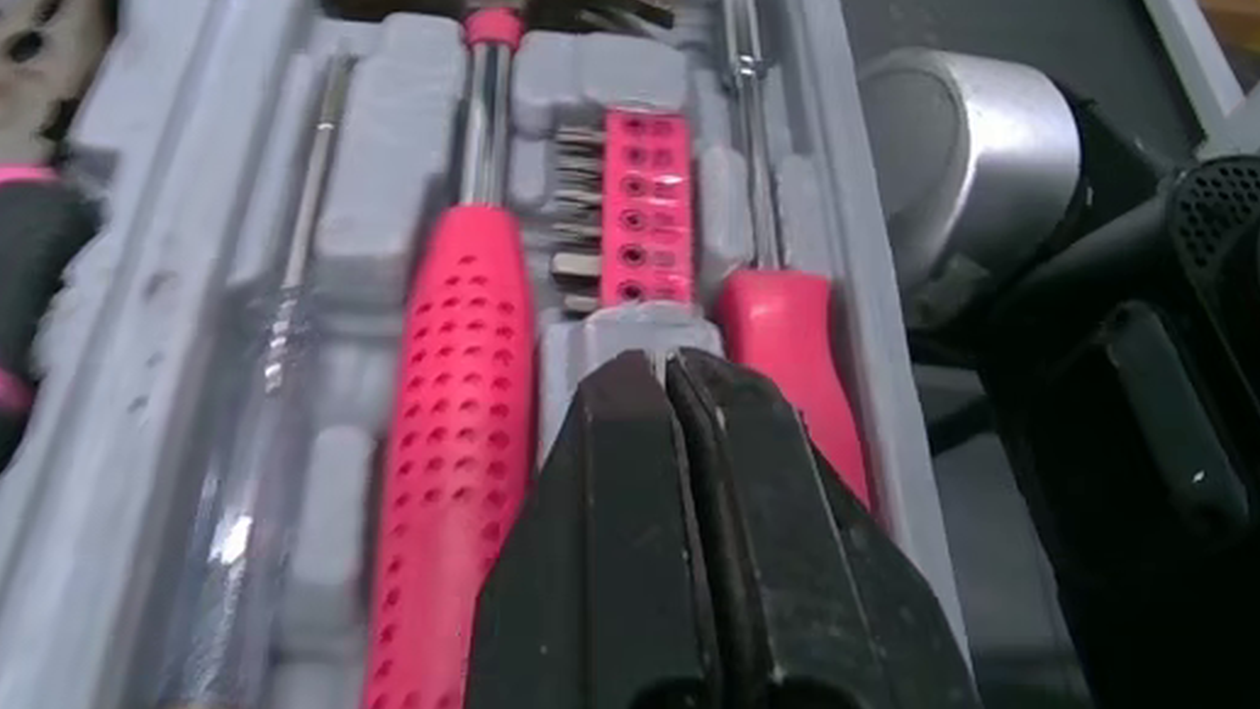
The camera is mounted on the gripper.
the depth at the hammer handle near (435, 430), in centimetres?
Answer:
Around 14.2 centimetres.
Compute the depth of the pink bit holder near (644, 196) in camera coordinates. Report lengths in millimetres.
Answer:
Roughly 174 millimetres.
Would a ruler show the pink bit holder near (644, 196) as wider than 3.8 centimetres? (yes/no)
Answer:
no
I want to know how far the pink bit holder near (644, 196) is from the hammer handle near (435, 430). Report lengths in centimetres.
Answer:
Straight line: 5.9 centimetres.
